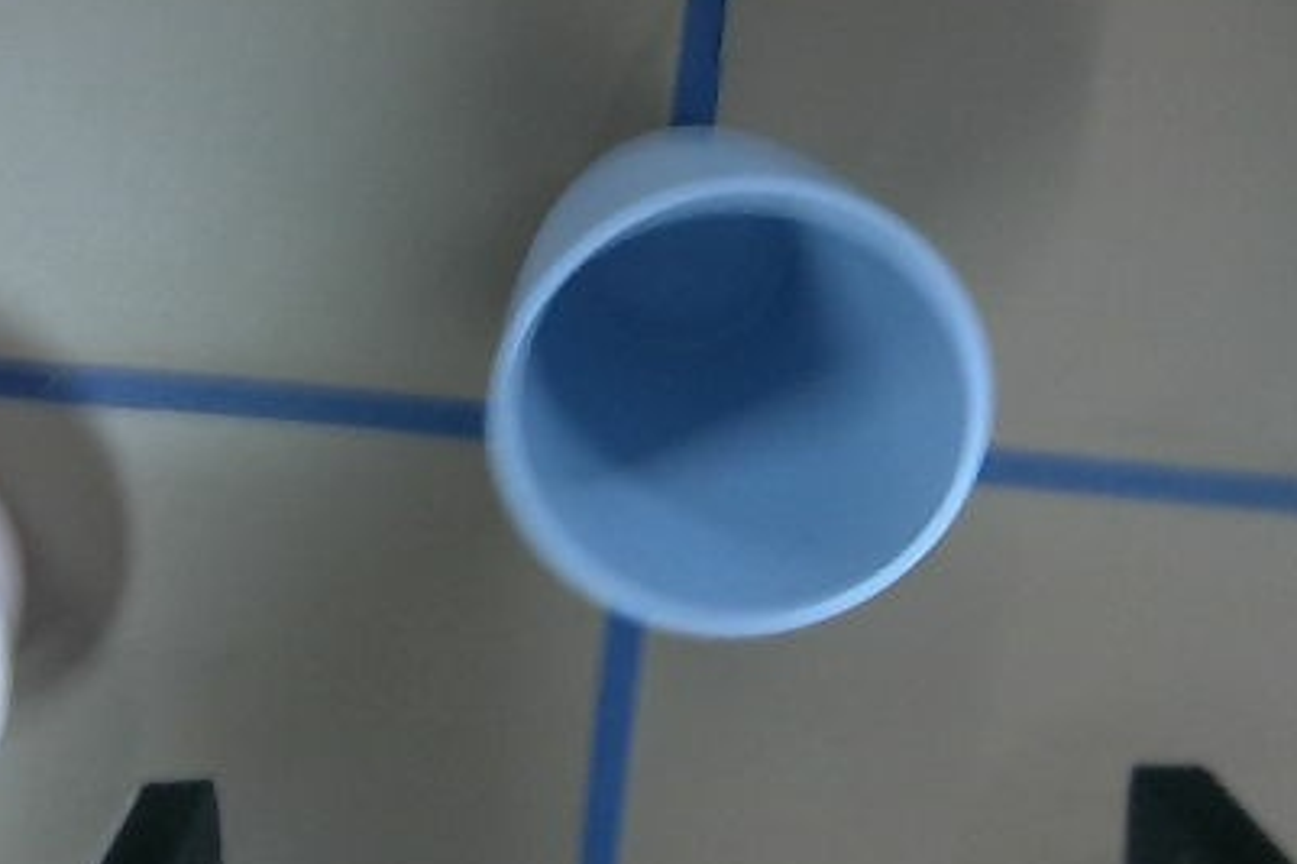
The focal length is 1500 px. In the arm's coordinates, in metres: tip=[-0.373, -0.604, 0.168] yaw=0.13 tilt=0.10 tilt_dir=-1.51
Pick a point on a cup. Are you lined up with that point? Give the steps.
Cup: pixel (742, 393)
Spot straight below the gripper: (610, 355)
Error right in the picture ≈ 0.028 m
Error up in the picture ≈ -0.005 m
Picture right, in the arm's axes = (cos(yaw), sin(yaw)) = (cos(0.13), sin(0.13)) = (0.992, 0.130)
Picture up, in the arm's axes = (-sin(yaw), cos(yaw)) = (-0.130, 0.992)
Move = error right × picture right + error up × picture up = 0.028 × (0.992, 0.130) + (-0.005) × (-0.130, 0.992) = (0.028, -0.001) m
Target = tip + move = (-0.373, -0.604) + (0.028, -0.001) = (-0.345, -0.605) m
Length of the move = √(0.028² + (-0.001)²) = 0.028 m
Lined up (within 0.02 m)? 0.028 ≥ 0.02, so no
